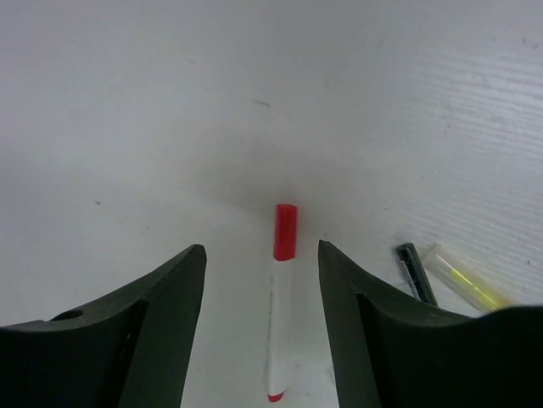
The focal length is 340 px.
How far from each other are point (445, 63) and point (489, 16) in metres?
0.025

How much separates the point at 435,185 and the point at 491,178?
2.4cm

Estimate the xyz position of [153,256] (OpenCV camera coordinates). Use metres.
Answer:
(-0.082, 0.034, 0.228)

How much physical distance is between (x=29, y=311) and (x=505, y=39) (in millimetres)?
374

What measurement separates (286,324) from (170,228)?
0.313 ft

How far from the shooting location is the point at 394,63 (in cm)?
16.3

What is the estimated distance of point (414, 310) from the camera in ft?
0.242

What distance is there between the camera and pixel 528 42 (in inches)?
5.71

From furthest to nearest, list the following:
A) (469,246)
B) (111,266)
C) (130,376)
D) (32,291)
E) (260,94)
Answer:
(32,291) → (111,266) → (260,94) → (469,246) → (130,376)

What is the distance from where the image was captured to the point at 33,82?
241 millimetres

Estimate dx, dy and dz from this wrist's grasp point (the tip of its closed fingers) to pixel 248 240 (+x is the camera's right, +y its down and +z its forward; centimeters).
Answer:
(-1.0, 0.1, 5.4)

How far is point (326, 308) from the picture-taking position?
0.425 feet

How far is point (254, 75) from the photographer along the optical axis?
7.35 inches

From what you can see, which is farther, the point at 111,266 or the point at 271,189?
the point at 111,266

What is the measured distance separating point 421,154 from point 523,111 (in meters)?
0.046

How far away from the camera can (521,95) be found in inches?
5.85

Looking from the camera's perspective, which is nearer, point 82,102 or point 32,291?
point 82,102

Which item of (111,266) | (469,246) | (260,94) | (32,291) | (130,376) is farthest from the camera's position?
(32,291)

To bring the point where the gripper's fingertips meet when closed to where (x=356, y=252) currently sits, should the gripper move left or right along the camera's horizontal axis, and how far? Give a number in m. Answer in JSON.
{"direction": "right", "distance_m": 0.051}

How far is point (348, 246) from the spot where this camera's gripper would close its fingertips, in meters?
0.058

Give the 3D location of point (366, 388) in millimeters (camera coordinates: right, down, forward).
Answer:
(21, 40, 74)

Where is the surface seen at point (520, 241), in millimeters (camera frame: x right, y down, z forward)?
(117, 17, 157)

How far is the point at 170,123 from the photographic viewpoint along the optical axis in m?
0.208

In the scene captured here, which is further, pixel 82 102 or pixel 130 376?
pixel 82 102

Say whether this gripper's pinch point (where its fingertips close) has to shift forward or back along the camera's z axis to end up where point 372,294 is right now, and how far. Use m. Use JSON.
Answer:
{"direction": "back", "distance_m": 0.063}

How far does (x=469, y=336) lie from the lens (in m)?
0.040

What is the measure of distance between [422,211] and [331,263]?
0.254 ft
